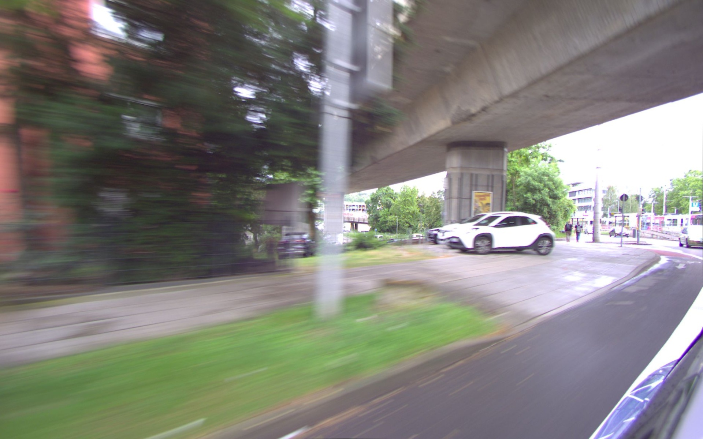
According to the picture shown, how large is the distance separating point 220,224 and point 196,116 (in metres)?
3.08

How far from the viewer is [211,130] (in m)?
6.59

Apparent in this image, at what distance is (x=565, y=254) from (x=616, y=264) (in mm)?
2720

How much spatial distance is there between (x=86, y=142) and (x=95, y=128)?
42 centimetres

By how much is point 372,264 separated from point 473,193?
1644 cm

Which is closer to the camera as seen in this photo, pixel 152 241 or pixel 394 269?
pixel 152 241

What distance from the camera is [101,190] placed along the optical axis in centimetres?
623

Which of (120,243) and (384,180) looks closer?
(120,243)

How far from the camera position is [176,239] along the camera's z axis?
6.71m

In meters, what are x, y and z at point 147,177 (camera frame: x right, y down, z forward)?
(-3.48, -0.63, 6.34)

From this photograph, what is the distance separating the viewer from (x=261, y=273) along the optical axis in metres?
7.76

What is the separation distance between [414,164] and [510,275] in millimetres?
28540

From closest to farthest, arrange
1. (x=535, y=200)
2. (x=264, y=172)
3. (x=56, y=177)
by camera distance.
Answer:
(x=56, y=177)
(x=264, y=172)
(x=535, y=200)

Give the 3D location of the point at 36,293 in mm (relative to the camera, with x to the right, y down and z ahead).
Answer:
(-5102, 1244, 5978)

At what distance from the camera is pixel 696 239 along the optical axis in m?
23.2

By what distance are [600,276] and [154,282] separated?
32.8 ft

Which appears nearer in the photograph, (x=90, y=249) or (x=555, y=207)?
(x=90, y=249)

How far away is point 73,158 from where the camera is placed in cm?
566

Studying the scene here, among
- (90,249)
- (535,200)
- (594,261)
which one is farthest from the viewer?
(535,200)

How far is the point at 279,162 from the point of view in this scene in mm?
8333

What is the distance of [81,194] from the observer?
239 inches

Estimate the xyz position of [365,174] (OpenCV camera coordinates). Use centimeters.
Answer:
(234, -485, 4474)

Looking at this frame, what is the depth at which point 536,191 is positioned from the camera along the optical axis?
4163 cm
